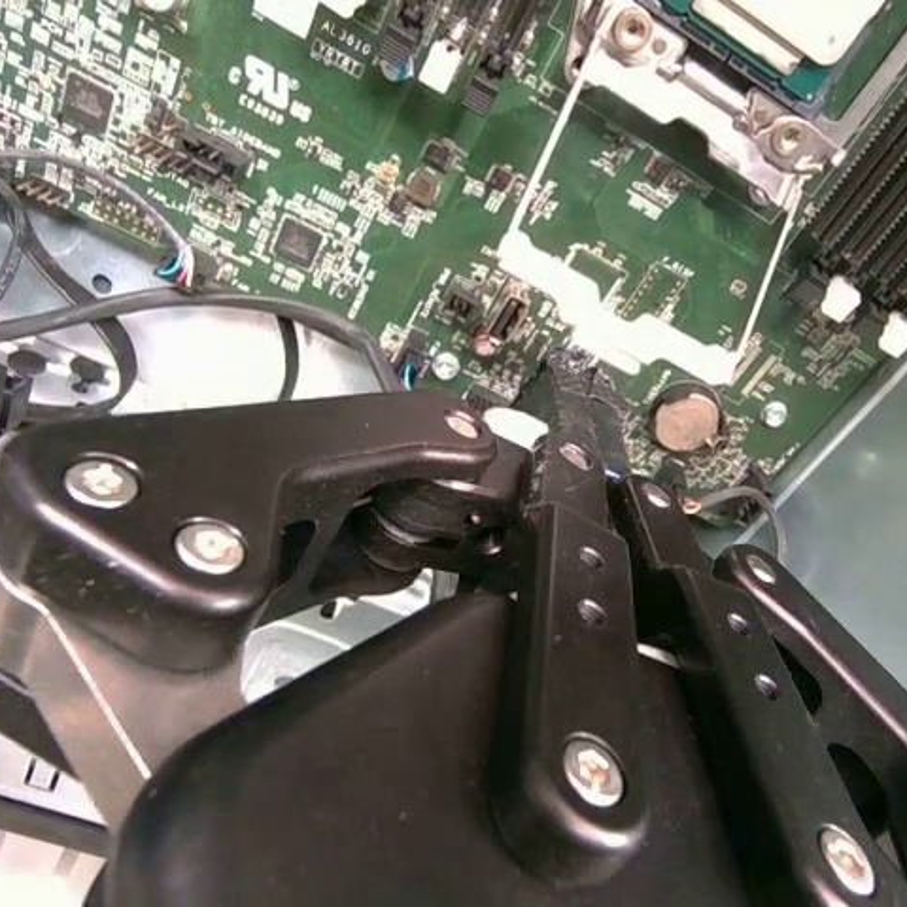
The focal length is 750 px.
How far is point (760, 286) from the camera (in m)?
0.21
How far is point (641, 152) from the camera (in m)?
0.19
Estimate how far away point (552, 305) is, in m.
0.21
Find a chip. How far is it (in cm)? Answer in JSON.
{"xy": [89, 102], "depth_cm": 18.3}
